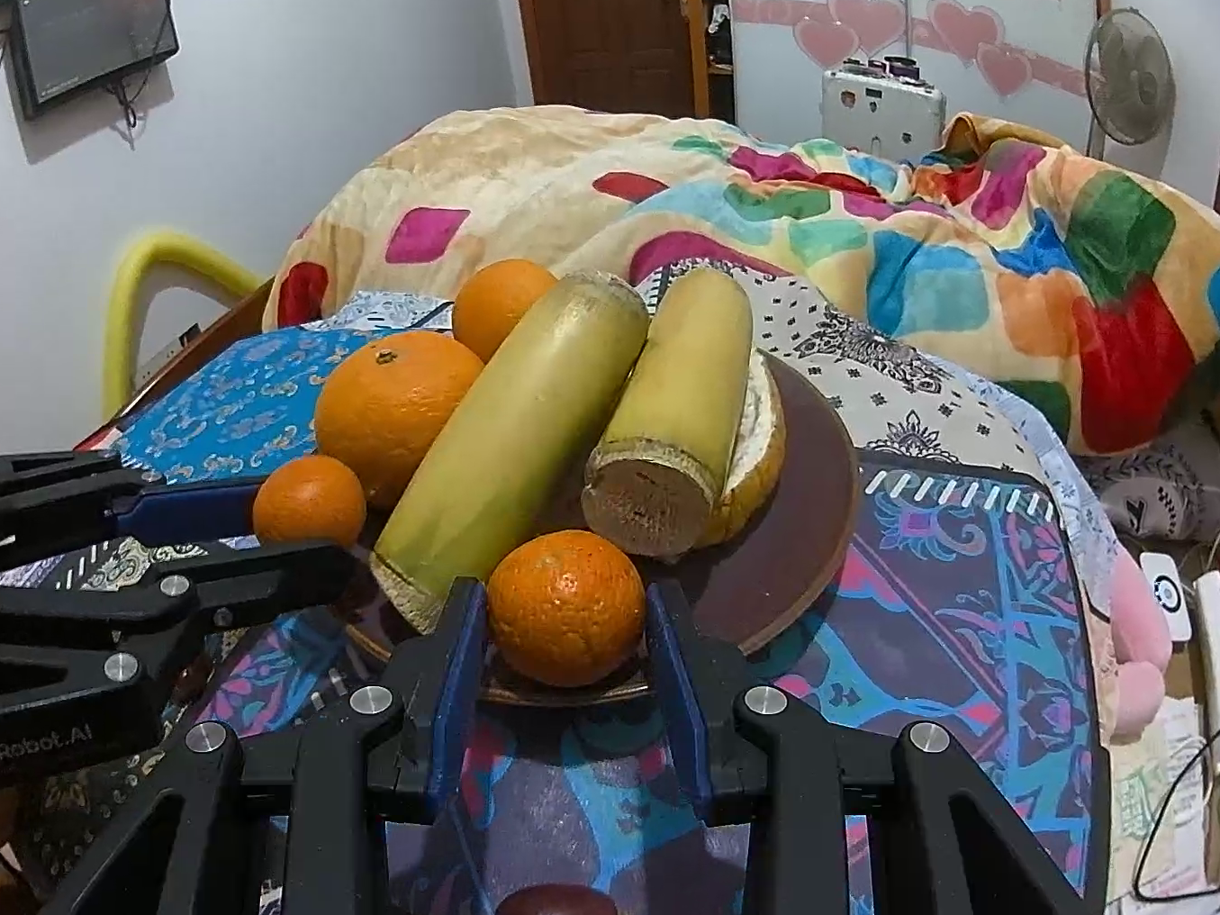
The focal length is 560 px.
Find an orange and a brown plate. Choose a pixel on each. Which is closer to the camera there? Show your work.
Orange: pixel (564, 602), depth ≈ 11.2 cm
Brown plate: pixel (749, 585), depth ≈ 14.6 cm
Compare the depths: 11.2 < 14.6
Closer: orange
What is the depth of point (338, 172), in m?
1.486
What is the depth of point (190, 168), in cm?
100.3
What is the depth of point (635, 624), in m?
0.116
